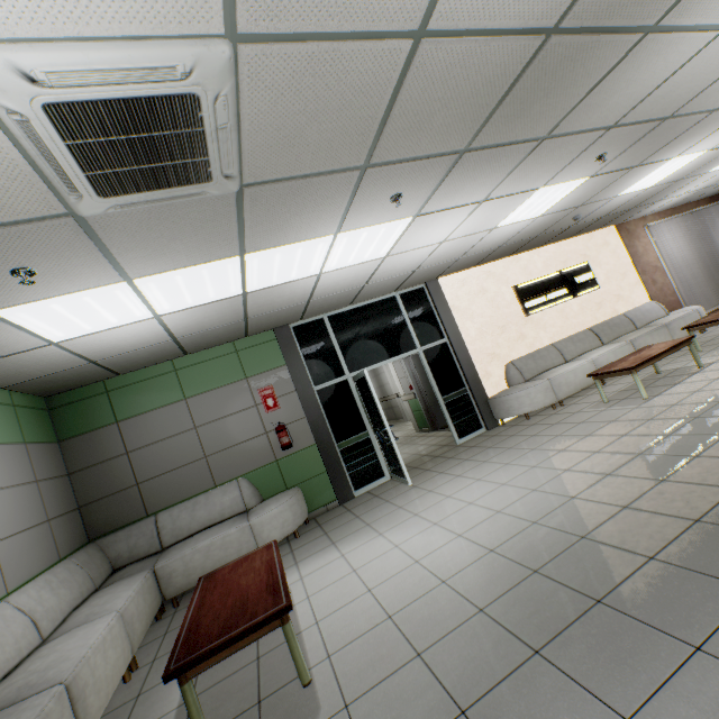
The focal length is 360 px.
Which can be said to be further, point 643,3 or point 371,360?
point 371,360

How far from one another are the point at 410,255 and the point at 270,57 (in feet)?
12.8

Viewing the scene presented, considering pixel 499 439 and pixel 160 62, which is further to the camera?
pixel 499 439

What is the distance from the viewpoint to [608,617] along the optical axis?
1970 millimetres

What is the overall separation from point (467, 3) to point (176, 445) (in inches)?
238

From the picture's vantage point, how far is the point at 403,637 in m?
2.43

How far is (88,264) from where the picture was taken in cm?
271

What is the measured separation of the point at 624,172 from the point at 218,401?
290 inches

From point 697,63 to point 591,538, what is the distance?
430 cm

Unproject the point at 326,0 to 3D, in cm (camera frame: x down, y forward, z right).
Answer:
(-158, 158, -15)

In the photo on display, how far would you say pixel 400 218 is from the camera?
13.4ft

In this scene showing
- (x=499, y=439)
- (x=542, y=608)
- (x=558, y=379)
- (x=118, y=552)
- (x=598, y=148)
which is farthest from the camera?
(x=558, y=379)

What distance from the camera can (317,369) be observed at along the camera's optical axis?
660 cm

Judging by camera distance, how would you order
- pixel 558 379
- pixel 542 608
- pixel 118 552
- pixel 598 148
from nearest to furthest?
pixel 542 608, pixel 598 148, pixel 118 552, pixel 558 379

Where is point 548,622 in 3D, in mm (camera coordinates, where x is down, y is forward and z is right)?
(1529, 2086, 1098)

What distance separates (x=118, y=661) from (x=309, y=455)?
3.49m

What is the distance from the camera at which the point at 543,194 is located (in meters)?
5.10

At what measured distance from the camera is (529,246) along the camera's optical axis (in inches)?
317

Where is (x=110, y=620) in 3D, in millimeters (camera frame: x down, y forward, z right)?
(2333, 3211, -2223)

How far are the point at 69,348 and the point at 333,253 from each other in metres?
3.14

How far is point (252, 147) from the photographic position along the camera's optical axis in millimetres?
2227

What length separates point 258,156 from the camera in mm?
2320

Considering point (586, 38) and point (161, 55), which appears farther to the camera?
point (586, 38)
